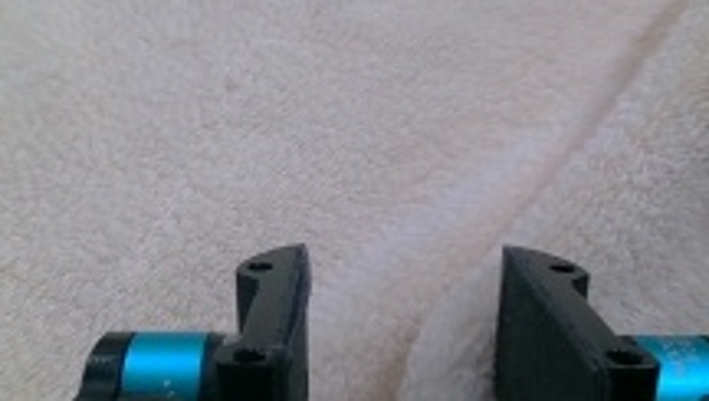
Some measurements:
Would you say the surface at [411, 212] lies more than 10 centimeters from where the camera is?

yes

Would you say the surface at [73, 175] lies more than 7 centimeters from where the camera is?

yes

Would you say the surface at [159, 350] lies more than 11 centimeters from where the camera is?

no

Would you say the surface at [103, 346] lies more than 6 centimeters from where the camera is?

yes

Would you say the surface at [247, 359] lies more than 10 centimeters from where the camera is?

no

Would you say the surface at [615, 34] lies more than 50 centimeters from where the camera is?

no

